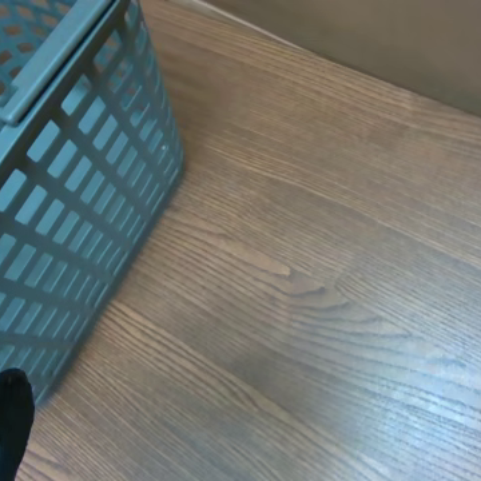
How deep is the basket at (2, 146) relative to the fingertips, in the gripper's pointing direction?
Approximately 151 mm.

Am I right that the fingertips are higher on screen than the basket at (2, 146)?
No.

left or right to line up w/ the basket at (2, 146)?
Left.

